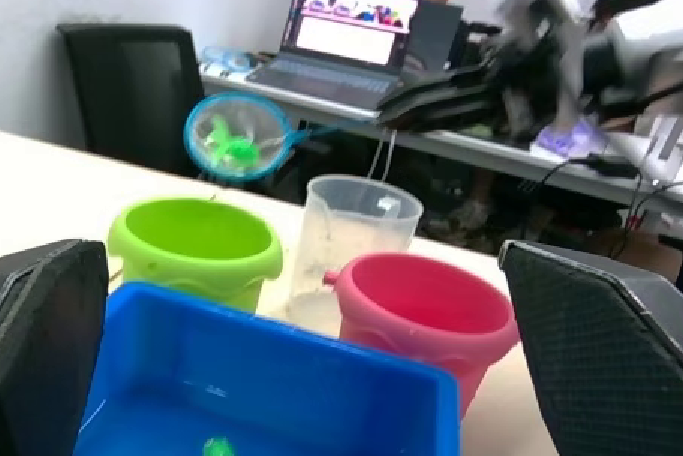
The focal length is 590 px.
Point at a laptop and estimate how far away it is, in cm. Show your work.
Position in the image: (343, 47)
Edges: (284, 27), (405, 56)
Span in the image = sqrt((405 - 284)^2 + (56 - 27)^2) = 124 px
Physical span ≈ 31.5 cm
Distance = focal length * physical span / span in the image = 590 * 31.5 / 124 = 149.9 cm
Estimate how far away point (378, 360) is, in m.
0.302
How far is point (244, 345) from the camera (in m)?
0.318
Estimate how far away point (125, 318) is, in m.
0.313
